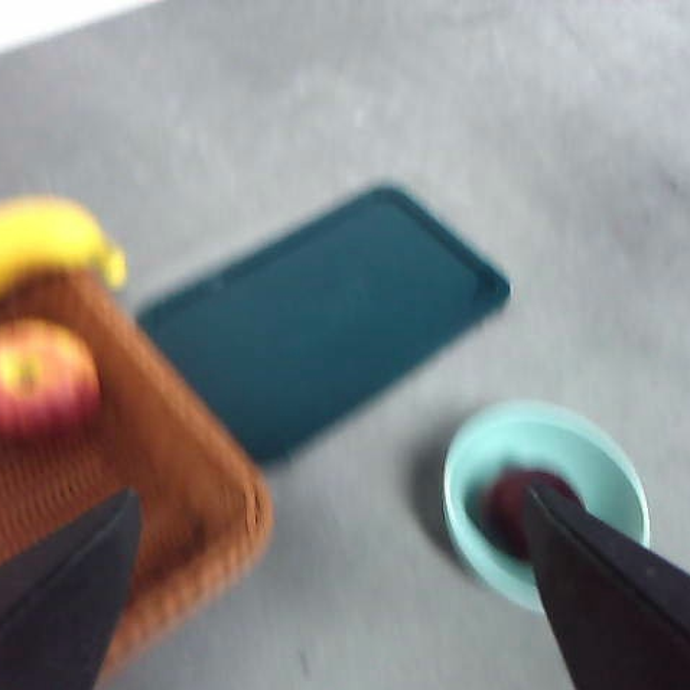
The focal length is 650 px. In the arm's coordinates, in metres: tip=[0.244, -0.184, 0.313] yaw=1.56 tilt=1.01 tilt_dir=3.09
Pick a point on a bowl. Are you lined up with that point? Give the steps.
Bowl: at (514, 433)
Where the gripper would land, going straight down: below the image
Error right in the image ≈ 0.135 m
Error up in the image ≈ 0.167 m
Image right, in the arm's axes = (cos(yaw), sin(yaw)) = (cos(1.56), sin(1.56)) = (0.011, 1.000)
Image up, in the arm's axes = (-sin(yaw), cos(yaw)) = (-1.000, 0.011)
Move = error right × image right + error up × image up = 0.135 × (0.011, 1.000) + 0.167 × (-1.000, 0.011) = (-0.166, 0.137) m
Target = tip + move = (0.244, -0.184) + (-0.166, 0.137) = (0.078, -0.047) m
Length of the move = √((-0.166)² + 0.137²) = 0.215 m
Lined up (within 0.02 m)? 0.215 ≥ 0.02, so no
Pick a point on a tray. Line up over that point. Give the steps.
Tray: at (155, 440)
Where the gripper would land, going straight down: below the image
Error right in the image ≈ -0.097 m
Error up in the image ≈ 0.148 m
Image right, in the arm's axes = (cos(yaw), sin(yaw)) = (cos(1.56), sin(1.56)) = (0.011, 1.000)
Image up, in the arm's axes = (-sin(yaw), cos(yaw)) = (-1.000, 0.011)
Move = error right × image right + error up × image up = -0.097 × (0.011, 1.000) + 0.148 × (-1.000, 0.011) = (-0.149, -0.095) m
Target = tip + move = (0.244, -0.184) + (-0.149, -0.095) = (0.095, -0.279) m
Length of the move = √((-0.149)² + (-0.095)²) = 0.177 m
Lined up to begin with (within 0.02 m)? 0.177 ≥ 0.02, so no
